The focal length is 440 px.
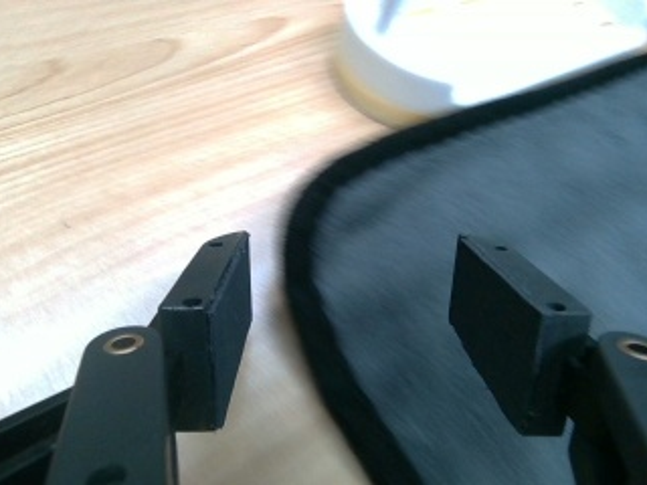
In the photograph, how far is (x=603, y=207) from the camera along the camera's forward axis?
6.56 inches

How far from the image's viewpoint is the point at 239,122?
0.153 meters

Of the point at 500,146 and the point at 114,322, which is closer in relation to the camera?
the point at 114,322

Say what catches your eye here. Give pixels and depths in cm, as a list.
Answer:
- mat [538, 152]: 17.6 cm

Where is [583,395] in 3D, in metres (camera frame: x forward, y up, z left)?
(0.069, -0.024, -0.040)

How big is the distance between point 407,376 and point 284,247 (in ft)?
0.164

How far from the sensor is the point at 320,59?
18.0 centimetres

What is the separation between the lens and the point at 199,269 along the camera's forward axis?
8.1 centimetres

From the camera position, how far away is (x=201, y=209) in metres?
0.132

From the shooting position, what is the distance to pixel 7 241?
4.50 inches

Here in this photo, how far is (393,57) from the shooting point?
14.7cm

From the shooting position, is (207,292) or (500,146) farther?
(500,146)

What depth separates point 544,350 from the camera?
71mm

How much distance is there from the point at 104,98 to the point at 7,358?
3.55 inches

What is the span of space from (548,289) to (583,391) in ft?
0.056

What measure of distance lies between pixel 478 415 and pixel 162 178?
11.2 cm

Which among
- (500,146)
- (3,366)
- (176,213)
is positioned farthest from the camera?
(500,146)

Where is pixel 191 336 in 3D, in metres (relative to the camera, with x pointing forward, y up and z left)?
(0.069, -0.015, 0.021)
